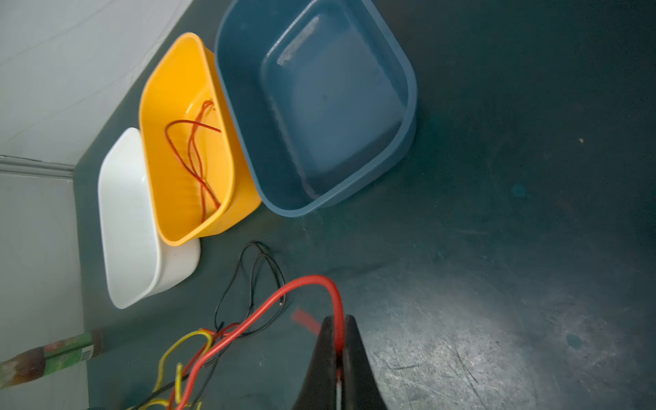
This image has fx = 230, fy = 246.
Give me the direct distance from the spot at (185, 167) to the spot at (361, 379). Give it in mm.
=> 398 mm.
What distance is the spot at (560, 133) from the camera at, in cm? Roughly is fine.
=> 17 cm.
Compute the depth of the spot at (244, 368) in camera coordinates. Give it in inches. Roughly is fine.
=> 12 in.
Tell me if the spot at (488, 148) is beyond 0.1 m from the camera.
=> Yes.
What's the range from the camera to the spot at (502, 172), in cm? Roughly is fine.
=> 18 cm.
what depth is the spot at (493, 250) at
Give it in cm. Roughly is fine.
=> 18 cm.
